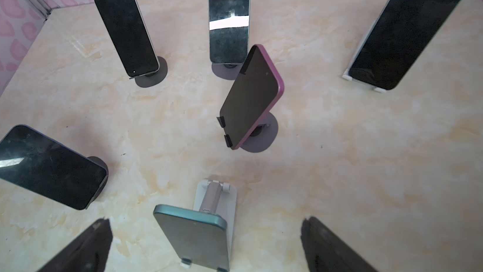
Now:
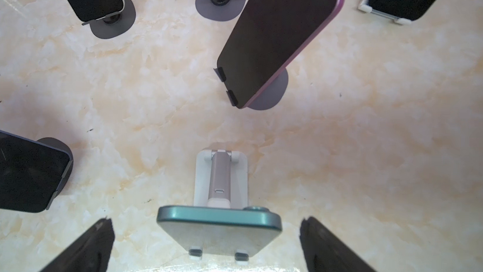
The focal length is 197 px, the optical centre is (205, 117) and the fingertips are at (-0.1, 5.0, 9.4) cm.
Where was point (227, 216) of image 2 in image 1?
[196, 216]
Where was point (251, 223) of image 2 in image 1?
[208, 221]
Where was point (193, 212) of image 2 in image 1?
[176, 211]
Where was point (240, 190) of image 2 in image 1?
[229, 216]
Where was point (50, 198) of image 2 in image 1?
[89, 201]
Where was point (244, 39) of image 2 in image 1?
[235, 99]
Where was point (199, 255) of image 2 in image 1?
[189, 264]
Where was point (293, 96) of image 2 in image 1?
[281, 144]
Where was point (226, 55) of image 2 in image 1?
[225, 108]
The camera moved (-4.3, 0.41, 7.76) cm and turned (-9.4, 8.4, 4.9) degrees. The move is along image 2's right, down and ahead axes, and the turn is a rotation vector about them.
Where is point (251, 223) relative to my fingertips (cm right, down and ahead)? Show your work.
Match in image 1: (208, 221)
Lens distortion: small
With the camera's turn undone = (208, 221) rotated by (9.4, -8.4, -4.9) degrees = (187, 184)
Parallax in x = 187 − 251 = -64 px
Pixels from centre = 187 − 205 = -18 px
Depth = (focal length × move right − pixels from centre × move ahead) / parallax = (197 × (-4.3) − (-18) × 7.76) / (-64) = (-847.1 − (-139.68)) / (-64) = -707.42 / (-64) = 11.1 cm
Right of the camera ≈ 2.6 cm
Down from the camera ≈ 5.5 cm
Offset = (right, down, depth) − fingertips = (2.6, 5.5, 11.1) − (-0.1, 5.0, 9.4) = (2.7, 0.5, 1.7) cm
Between the fingers? maybe
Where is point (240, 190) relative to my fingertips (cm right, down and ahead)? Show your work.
Match in image 1: (229, 216)
Lens distortion: small
With the camera's turn undone = (229, 216) rotated by (9.4, -8.4, -4.9) degrees = (206, 177)
Parallax in x = 206 − 240 = -34 px
Pixels from centre = 206 − 205 = 1 px
Depth = (focal length × move right − pixels from centre × move ahead) / parallax = (197 × (-4.3) − 1 × 7.76) / (-34) = (-847.1 − 7.76) / (-34) = -854.86 / (-34) = 25.1 cm
Right of the camera ≈ 4.6 cm
Down from the camera ≈ 8.7 cm
Offset = (right, down, depth) − fingertips = (4.6, 8.7, 25.1) − (-0.1, 5.0, 9.4) = (4.7, 3.7, 15.7) cm
Between the fingers? no
